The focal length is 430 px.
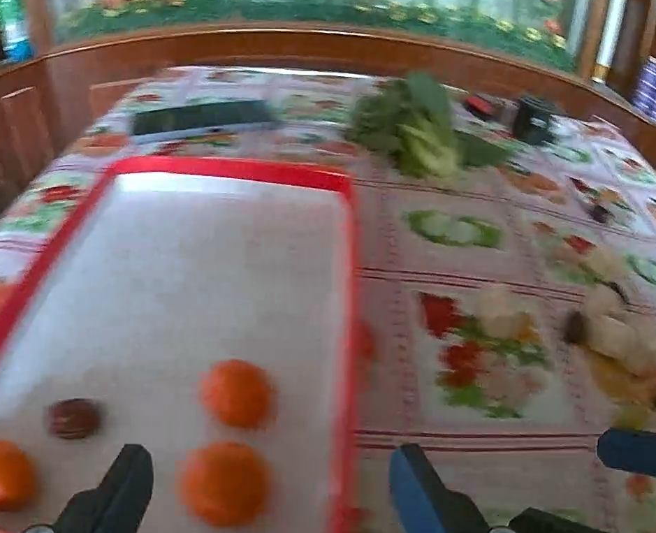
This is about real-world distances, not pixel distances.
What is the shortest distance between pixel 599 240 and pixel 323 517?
1.235ft

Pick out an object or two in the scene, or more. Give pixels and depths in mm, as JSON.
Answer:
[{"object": "round orange tangerines", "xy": [225, 491], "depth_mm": 141}]

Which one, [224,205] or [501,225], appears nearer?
[224,205]

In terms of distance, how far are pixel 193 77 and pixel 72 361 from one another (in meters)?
0.512

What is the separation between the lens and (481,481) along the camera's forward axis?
7.29 inches

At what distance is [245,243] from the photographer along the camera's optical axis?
0.297 metres

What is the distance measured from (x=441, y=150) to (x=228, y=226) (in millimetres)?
207

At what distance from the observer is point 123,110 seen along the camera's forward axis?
0.477 meters

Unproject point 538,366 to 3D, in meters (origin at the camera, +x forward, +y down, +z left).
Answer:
(0.245, 0.058, -0.136)

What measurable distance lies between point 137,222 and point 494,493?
30.0 centimetres

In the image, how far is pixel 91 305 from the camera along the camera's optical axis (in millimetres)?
238

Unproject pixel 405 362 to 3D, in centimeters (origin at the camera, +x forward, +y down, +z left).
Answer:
(23.6, 5.3, -4.5)

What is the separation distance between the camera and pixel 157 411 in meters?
0.192

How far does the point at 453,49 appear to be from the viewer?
1154mm

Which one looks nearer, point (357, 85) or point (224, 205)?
point (224, 205)

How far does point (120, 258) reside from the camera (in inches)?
10.76

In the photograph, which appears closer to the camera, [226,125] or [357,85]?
[226,125]

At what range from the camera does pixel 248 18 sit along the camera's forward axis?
3.665 feet
